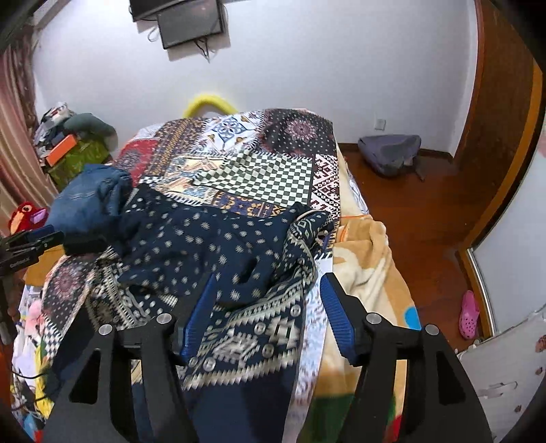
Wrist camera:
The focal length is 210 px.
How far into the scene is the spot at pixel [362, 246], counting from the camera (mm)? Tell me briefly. Looks like 318 millimetres.
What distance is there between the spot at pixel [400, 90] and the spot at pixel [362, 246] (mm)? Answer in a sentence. The distance is about 1464 millimetres.
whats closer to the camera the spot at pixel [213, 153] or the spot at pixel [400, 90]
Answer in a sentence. The spot at pixel [213, 153] is closest.
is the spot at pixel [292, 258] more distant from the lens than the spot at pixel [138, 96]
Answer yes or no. no
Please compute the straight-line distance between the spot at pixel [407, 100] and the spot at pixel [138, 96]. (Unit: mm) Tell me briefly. About 1962 millimetres, straight-line.
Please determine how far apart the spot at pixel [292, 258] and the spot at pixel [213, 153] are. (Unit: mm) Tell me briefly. Best guess: 442 millimetres.
